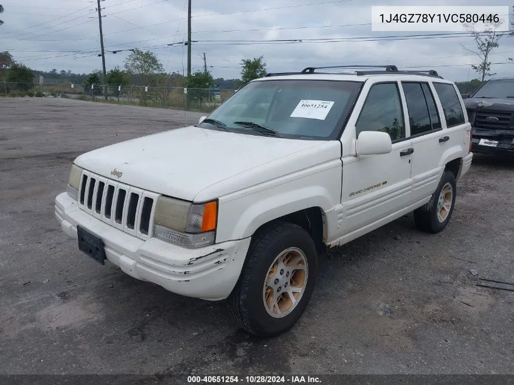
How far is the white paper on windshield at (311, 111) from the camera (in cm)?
376.0
